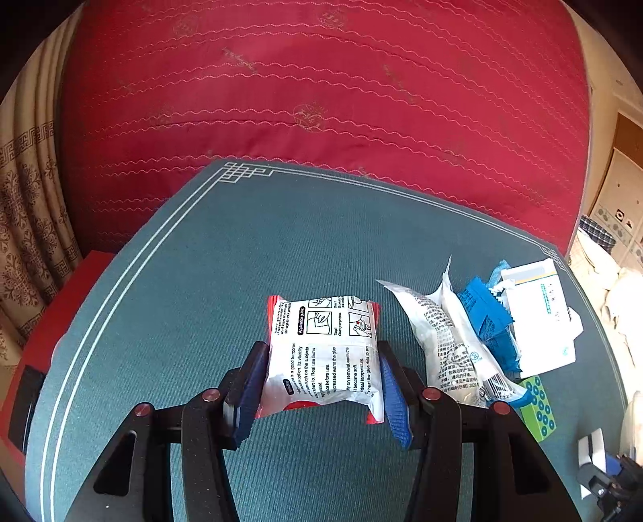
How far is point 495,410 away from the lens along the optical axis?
62mm

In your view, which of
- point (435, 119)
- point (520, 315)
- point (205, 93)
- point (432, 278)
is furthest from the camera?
point (435, 119)

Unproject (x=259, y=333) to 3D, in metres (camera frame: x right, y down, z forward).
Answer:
(-0.044, 0.035, 0.166)

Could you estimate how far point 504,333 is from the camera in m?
0.117

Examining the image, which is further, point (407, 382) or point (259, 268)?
point (259, 268)

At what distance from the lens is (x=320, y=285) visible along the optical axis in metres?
0.206

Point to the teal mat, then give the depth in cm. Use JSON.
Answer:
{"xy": [201, 260], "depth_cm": 20.3}

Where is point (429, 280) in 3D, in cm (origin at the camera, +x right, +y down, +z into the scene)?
(10.7, -0.2, 23.5)

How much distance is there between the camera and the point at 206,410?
6.6 centimetres

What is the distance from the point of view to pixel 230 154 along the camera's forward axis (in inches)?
16.94

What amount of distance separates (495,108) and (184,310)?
0.705m

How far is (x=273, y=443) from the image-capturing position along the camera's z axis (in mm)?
117

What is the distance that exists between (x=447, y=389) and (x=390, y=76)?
0.525 metres

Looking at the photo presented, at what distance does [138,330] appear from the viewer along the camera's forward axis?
144 millimetres

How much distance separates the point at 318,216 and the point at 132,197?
503 millimetres

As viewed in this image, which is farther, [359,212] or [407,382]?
[359,212]

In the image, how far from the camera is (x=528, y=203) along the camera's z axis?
480mm

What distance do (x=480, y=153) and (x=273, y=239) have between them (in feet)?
1.711

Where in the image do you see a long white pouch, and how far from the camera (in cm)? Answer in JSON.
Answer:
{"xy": [449, 345], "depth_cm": 13.9}
